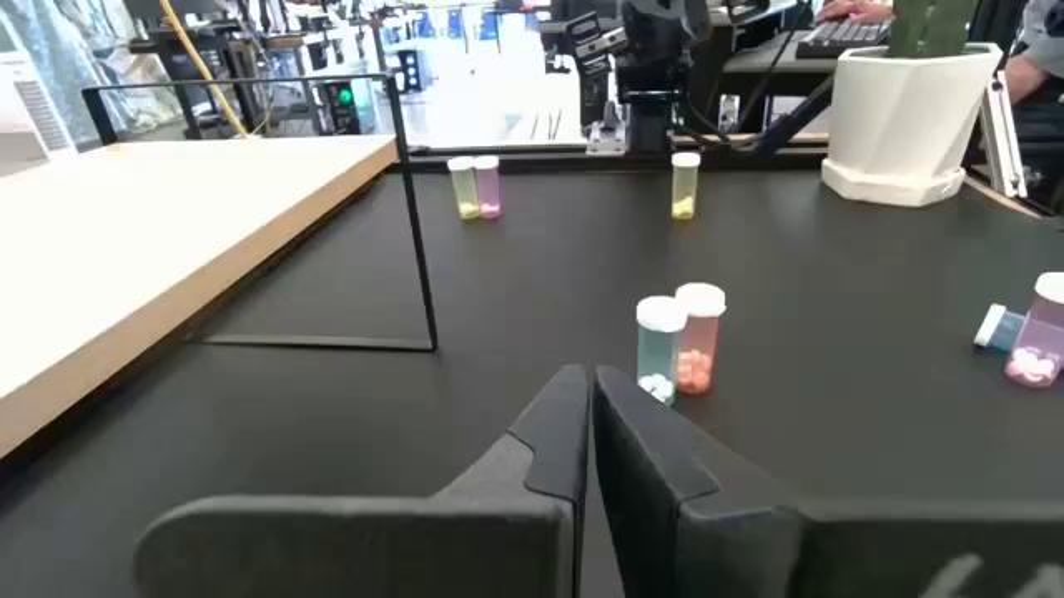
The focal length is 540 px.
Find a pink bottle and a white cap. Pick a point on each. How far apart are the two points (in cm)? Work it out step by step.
Pink bottle: at (700, 296), depth: about 30.6 cm
White cap: at (659, 313), depth: about 29.3 cm
Gap in the image plane: about 2.8 cm
Depth gap = 30.6 - 29.3 = 1.3 cm
Total distance = sqrt(gap in the image plane^2 + depth gap^2) = sqrt(2.8^2 + 1.3^2) = 3.1 cm
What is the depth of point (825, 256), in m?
0.469
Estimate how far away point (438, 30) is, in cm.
495.5
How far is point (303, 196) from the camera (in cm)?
23.3
